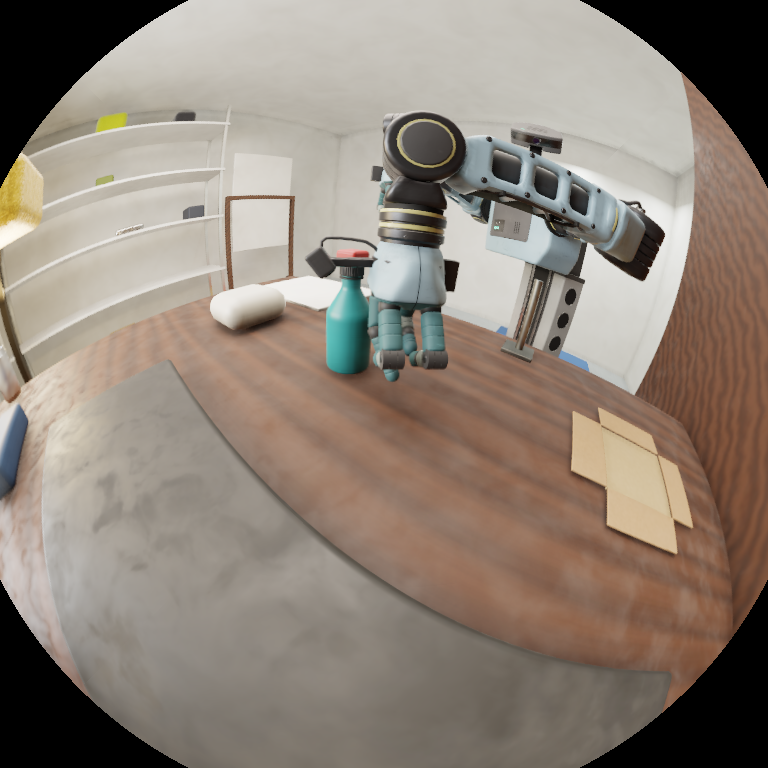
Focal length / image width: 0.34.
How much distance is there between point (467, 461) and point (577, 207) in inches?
10.59

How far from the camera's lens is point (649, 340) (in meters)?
1.723

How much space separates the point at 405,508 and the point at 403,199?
0.233 m

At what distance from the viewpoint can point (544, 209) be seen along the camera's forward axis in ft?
0.531

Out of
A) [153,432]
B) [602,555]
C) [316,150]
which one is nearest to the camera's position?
[602,555]

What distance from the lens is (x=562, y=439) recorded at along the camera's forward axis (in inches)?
9.75

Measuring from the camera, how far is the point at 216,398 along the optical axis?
252 millimetres

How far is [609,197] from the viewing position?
0.137 m

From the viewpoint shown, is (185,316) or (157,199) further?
(157,199)

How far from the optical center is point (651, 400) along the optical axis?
1.502ft

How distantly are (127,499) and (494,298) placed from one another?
3.420 meters

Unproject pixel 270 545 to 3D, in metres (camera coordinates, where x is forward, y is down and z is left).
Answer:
(0.117, 0.091, 0.064)

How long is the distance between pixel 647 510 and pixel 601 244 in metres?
0.289

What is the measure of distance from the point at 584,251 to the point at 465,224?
105.30 inches

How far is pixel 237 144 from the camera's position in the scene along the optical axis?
72.60 inches

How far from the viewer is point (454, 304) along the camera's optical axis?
10.766 feet

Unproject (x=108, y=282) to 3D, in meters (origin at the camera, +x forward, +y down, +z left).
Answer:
(1.461, -1.071, 2.908)

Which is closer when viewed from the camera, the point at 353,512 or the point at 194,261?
the point at 353,512

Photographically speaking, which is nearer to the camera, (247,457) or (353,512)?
(353,512)

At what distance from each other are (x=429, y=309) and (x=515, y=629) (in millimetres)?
250

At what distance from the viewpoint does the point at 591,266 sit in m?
2.026

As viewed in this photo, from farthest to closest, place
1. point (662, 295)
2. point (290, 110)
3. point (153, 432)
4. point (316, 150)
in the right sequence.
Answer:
point (316, 150)
point (290, 110)
point (662, 295)
point (153, 432)

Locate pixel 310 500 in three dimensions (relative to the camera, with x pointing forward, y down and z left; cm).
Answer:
(17.3, 8.6, 5.4)
